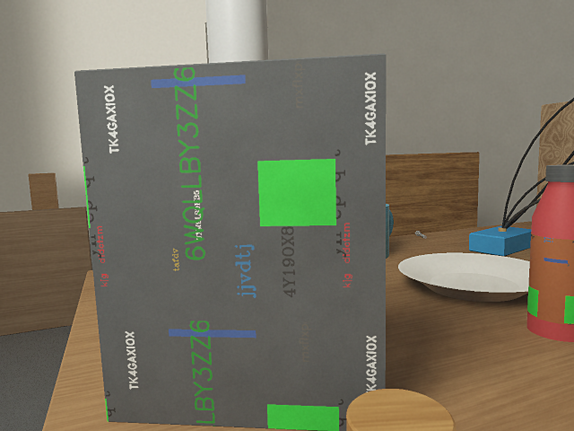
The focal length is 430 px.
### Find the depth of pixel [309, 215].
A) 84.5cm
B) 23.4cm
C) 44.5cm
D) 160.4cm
B

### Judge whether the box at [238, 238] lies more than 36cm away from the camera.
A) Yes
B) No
B

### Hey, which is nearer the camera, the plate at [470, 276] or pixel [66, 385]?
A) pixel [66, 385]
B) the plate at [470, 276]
A

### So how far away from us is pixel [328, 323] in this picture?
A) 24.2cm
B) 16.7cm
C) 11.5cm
A

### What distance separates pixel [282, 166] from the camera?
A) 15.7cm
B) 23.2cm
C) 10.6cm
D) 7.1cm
B

